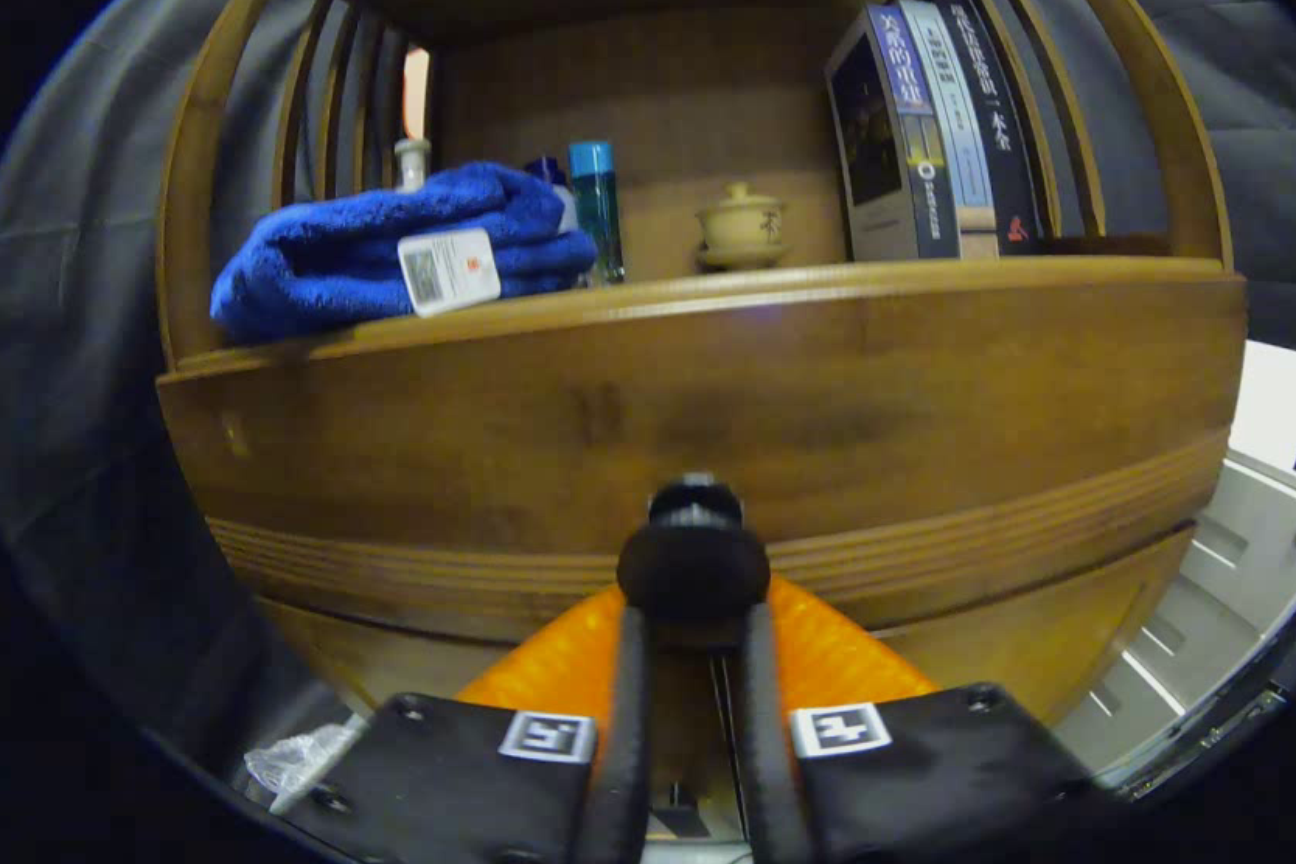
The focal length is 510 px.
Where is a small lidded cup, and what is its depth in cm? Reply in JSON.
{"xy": [740, 227], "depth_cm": 41.4}
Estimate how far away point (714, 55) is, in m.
0.473
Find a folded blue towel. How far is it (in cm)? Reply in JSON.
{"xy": [373, 247], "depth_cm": 17.5}
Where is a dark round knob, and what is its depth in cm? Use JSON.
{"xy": [693, 561], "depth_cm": 11.2}
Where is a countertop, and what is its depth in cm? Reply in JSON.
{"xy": [962, 272], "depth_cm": 15.0}
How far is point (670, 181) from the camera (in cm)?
50.6
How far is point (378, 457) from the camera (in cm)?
16.4
